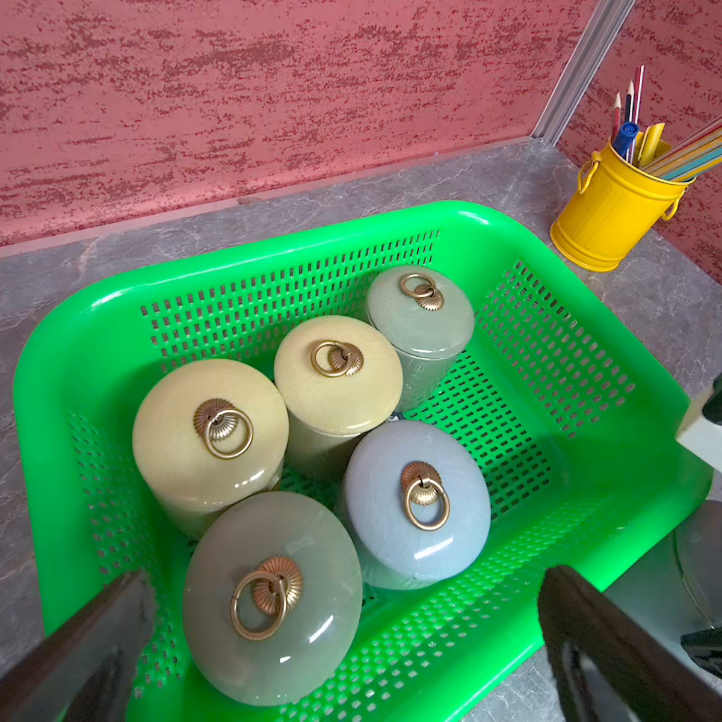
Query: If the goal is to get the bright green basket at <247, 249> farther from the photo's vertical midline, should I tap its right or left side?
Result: right
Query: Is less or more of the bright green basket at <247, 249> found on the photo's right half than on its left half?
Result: less
